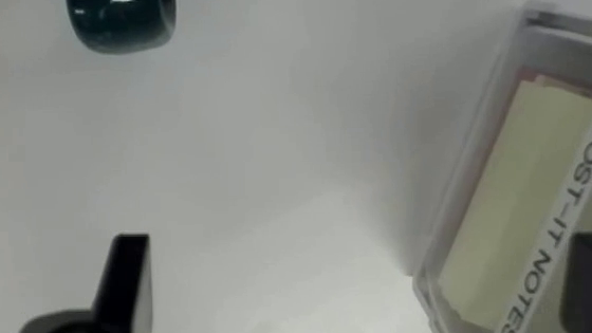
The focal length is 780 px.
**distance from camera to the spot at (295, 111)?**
29.5 centimetres.

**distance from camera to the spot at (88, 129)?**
28.9 centimetres.

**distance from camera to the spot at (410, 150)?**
30.4 centimetres.

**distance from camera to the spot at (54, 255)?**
30.2 centimetres.

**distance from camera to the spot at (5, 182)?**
29.2 centimetres.

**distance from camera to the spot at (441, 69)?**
29.5 centimetres.

